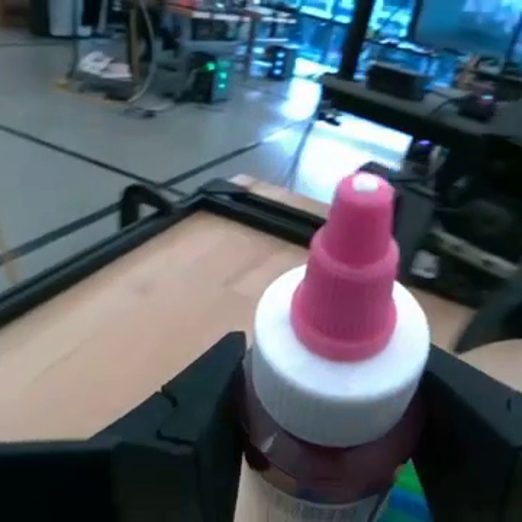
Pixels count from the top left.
If you faced the camera, which of your ears, right or left, would be nearer to the pink cap at (341,299)?
left
Suppose the pink cap at (341,299) and a cup placed at the exact middle of the image trade positions. Which way does the cup travel, right or left?
right
